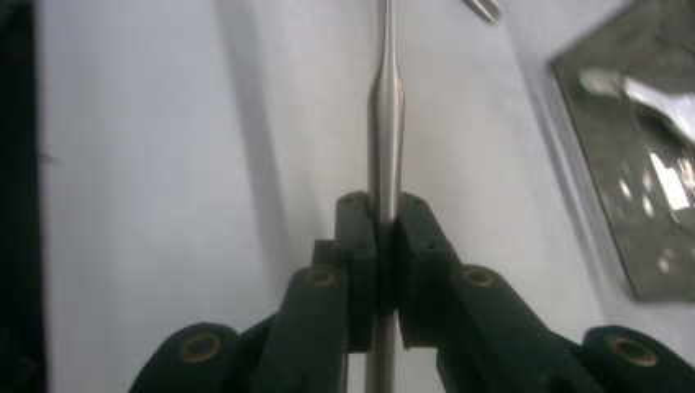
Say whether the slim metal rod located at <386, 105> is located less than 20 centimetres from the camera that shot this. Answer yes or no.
yes
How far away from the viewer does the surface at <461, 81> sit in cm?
18.1 centimetres
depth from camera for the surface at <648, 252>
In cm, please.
17.5 centimetres
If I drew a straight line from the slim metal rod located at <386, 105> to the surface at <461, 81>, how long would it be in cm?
11.2 centimetres
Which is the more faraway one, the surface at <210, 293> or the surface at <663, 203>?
the surface at <663, 203>
